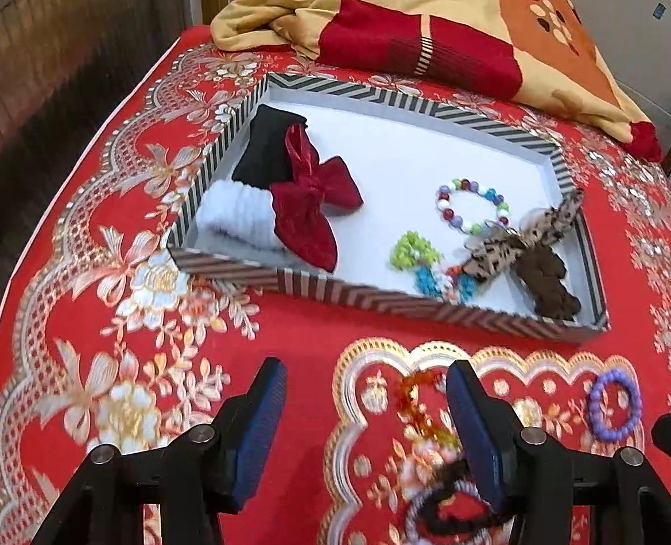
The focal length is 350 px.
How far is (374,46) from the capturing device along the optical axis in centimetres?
37.6

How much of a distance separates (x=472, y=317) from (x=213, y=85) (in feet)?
1.25

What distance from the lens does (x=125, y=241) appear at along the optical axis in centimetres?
25.2

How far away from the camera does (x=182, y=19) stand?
0.55 metres

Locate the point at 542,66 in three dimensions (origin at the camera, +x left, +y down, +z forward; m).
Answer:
(-0.297, -0.309, 0.391)

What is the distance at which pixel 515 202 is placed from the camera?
1.018 feet

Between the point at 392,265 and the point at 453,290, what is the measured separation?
0.05 metres

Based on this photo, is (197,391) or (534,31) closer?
(197,391)

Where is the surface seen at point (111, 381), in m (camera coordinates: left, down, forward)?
(0.155, 0.072, 0.199)

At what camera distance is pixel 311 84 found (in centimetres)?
32.8

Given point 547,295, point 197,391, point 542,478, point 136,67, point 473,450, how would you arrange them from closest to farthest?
point 542,478
point 473,450
point 197,391
point 547,295
point 136,67

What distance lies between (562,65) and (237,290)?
567 mm

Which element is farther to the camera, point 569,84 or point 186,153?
point 569,84

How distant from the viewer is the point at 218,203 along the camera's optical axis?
0.22 meters

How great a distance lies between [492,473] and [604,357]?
26.4cm

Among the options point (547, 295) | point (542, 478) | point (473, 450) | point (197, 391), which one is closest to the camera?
point (542, 478)

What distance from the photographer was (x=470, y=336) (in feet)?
0.78

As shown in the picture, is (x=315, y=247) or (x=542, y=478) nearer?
(x=542, y=478)

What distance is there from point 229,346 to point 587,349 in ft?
0.93

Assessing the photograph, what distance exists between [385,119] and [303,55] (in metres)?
0.17

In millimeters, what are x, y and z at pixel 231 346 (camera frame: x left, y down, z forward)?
(69, 48, 221)

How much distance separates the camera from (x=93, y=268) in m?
0.24

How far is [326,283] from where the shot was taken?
212 mm
